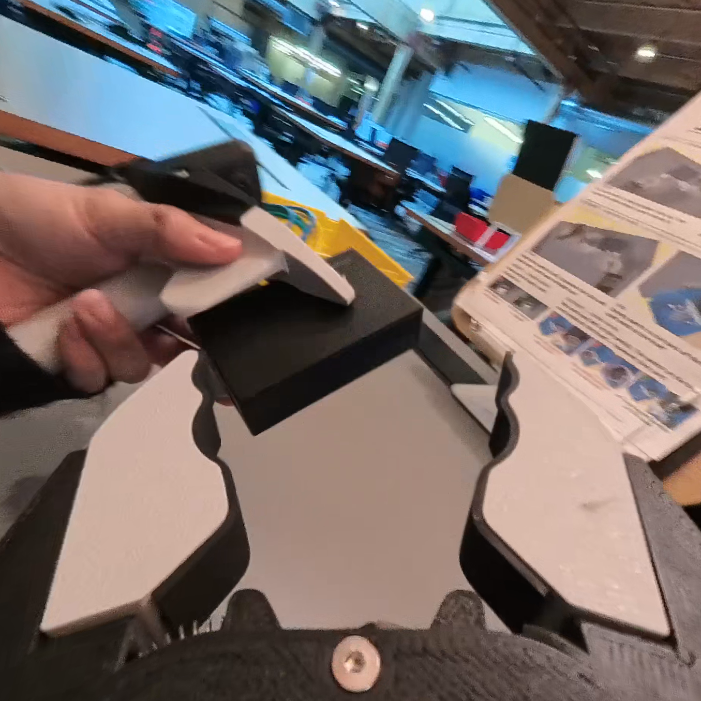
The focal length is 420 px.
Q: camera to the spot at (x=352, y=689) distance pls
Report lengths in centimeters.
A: 4.9 centimeters
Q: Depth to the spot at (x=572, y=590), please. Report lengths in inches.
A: 2.3 inches
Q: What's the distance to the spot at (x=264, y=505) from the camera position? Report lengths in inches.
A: 11.3 inches
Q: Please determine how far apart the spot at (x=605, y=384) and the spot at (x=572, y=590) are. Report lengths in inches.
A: 16.3 inches
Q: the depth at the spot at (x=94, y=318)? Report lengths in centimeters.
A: 16.6 centimeters
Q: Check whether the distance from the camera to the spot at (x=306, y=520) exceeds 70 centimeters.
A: No
